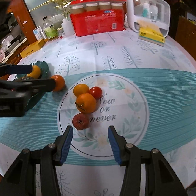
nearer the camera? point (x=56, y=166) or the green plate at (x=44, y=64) point (x=56, y=166)
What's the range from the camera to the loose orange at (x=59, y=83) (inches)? 8.2
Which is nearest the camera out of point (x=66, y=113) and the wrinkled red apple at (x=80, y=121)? wrinkled red apple at (x=80, y=121)
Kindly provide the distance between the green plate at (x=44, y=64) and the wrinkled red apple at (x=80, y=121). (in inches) 10.3
